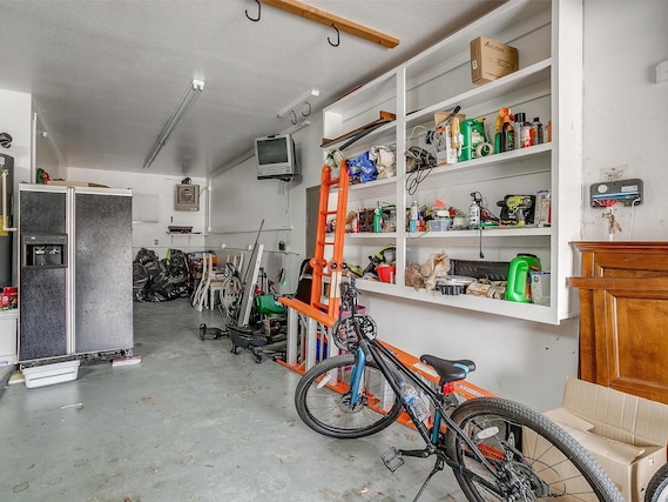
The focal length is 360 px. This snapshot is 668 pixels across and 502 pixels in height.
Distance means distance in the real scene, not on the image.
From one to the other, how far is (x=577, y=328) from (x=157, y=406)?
2993 millimetres

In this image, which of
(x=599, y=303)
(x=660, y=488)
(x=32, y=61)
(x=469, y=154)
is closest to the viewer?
(x=660, y=488)

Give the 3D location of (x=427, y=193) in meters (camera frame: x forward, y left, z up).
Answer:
(3.02, -0.79, 0.48)

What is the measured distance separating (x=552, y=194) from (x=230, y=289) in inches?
189

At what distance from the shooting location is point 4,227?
3.32 meters

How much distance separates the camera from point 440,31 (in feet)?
8.99

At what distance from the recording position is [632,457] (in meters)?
1.55

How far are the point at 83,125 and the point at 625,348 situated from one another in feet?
20.6

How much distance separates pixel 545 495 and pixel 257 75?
369 centimetres

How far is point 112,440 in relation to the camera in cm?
228

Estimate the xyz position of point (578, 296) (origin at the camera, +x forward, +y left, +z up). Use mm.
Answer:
(2083, -1392, -262)

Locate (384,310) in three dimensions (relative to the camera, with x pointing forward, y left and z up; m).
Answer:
(3.47, -0.48, -0.58)

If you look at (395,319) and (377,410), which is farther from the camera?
(395,319)

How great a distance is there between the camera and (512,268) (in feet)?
7.34

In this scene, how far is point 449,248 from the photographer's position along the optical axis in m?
2.86

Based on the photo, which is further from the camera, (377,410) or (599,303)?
(377,410)

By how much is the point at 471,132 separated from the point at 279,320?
3.12 meters

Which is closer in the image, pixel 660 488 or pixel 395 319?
pixel 660 488

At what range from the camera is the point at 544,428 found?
144 centimetres

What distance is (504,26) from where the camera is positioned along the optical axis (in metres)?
2.43

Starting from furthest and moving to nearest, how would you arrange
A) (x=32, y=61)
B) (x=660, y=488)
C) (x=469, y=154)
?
(x=32, y=61)
(x=469, y=154)
(x=660, y=488)

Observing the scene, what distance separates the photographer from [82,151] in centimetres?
634

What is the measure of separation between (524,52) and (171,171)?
25.5ft
